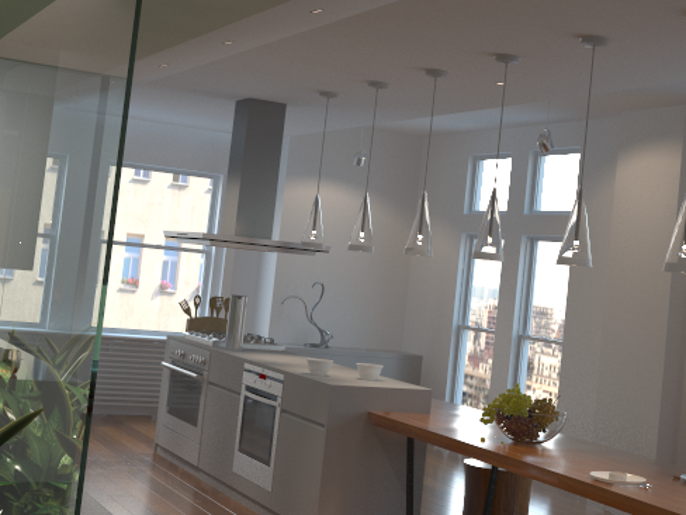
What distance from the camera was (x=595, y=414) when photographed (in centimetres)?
850

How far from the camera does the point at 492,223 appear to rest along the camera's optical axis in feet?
19.3

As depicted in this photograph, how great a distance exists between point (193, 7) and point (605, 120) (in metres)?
5.20

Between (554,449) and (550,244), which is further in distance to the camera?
(550,244)

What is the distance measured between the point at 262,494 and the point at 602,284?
3.00 m

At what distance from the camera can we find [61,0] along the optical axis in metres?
3.60

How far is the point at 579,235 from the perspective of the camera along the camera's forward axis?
17.1 ft

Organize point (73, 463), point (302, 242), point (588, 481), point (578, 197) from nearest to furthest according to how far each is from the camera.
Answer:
point (73, 463)
point (588, 481)
point (578, 197)
point (302, 242)

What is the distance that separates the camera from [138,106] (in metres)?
9.86

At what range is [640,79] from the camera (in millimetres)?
6155

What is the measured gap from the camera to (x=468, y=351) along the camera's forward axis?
34.6 ft

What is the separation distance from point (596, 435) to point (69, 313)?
6.01 meters

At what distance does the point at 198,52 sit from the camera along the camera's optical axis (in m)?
6.01

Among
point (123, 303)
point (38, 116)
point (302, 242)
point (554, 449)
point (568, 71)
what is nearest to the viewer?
point (38, 116)

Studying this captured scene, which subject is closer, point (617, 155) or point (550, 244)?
point (617, 155)

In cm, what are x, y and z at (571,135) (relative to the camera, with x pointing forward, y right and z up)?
(930, 173, 92)

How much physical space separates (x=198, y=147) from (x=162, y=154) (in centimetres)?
34

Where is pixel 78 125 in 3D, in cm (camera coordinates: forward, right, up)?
(321, -66, 33)

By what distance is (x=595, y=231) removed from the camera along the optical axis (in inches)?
351

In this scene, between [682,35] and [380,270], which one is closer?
[682,35]

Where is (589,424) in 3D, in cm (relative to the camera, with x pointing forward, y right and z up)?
(876, 174, -118)

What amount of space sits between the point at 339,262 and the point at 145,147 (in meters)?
1.97

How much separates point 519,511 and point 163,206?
5531mm
